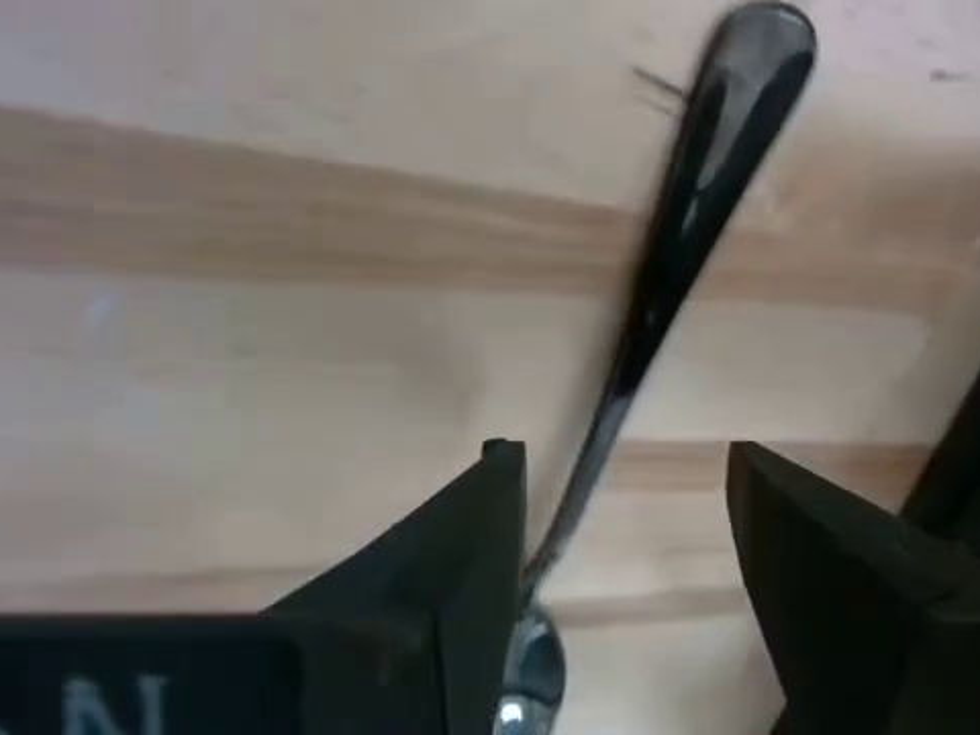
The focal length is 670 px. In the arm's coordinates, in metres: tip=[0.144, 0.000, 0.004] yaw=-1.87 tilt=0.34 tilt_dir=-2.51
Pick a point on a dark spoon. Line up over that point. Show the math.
Dark spoon: pixel (668, 266)
Going straight down, the gripper lands at: (614, 421)
Error right in the picture ~ 0.009 m
Error up in the picture ~ 0.030 m
Picture right, in the arm's axes = (cos(yaw), sin(yaw)) = (cos(-1.87), sin(-1.87)) = (-0.295, -0.956)
Picture up, in the arm's axes = (-sin(yaw), cos(yaw)) = (0.956, -0.295)
Move = error right * picture right + error up * picture up = 0.009 * (-0.295, -0.956) + 0.030 * (0.956, -0.295) = (0.026, -0.017) m
Target = tip + move = (0.144, 0.000) + (0.026, -0.017) = (0.170, -0.017) m
Distance to move = sqrt(0.026**2 + (-0.017)**2) = 0.031 m
Lined up already (within 0.02 m)? 0.031 >= 0.02, so no
